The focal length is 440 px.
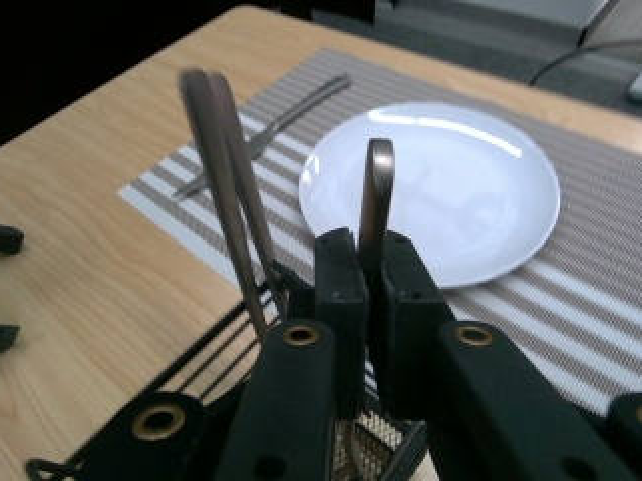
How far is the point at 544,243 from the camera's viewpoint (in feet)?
1.051

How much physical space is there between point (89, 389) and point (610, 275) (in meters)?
0.364

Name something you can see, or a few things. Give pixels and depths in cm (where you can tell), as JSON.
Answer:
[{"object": "utensil", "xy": [378, 189]}, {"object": "metal fork", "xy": [279, 121], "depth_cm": 44.0}, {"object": "placemat", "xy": [638, 249], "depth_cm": 30.8}]

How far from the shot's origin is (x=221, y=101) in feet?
0.515

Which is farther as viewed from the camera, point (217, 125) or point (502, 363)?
point (217, 125)

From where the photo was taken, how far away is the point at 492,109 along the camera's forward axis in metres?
0.424

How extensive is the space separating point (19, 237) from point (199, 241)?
6.15 inches

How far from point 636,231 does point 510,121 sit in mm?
150

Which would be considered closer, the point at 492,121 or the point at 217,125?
the point at 217,125

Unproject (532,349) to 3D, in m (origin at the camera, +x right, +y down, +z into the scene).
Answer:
(0.133, 0.069, 0.273)

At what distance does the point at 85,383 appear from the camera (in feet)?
0.969

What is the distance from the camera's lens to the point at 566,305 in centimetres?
28.9

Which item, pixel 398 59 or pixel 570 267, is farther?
pixel 398 59

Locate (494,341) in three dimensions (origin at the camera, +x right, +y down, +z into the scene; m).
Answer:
(0.027, 0.016, 0.069)

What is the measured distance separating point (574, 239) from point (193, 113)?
0.292m

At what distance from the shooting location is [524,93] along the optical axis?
0.433 metres

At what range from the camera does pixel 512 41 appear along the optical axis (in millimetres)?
1617

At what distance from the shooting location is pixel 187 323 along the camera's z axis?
31.4 cm
